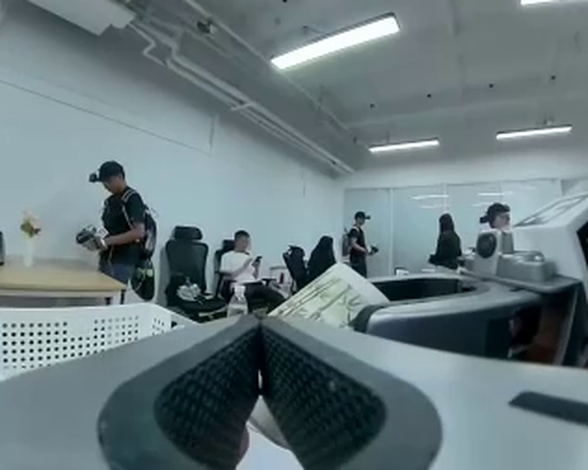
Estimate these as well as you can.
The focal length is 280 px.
If you stretched a string from the surface at 226,287 straight to the surface at 120,6, how long would it be?
A. 3.0 m B. 1.6 m C. 5.8 m
A. 3.0 m
If you measured from the camera, would the surface at 226,287 or the surface at 287,257 be closer?
A. the surface at 287,257 B. the surface at 226,287
B. the surface at 226,287
Q: distance between the surface at 97,147 and the surface at 187,84?
A. 1.4 m B. 10.6 m C. 2.8 m D. 5.4 m
A. 1.4 m
the depth at the surface at 495,195?
A. 2.4 m B. 4.8 m
B. 4.8 m
Give the depth of the surface at 97,147 relative to the camera.
A. 3.7 m B. 2.2 m C. 6.3 m
B. 2.2 m
Given 1.5 m, is the surface at 205,184 nearer the camera than that?
A. Yes B. No
B. No
At what distance from the camera does the surface at 120,6 appear?
A. 1.5 m B. 0.9 m
A. 1.5 m
1.5 m: is the surface at 187,84 farther than that from the camera?
A. Yes B. No
A. Yes
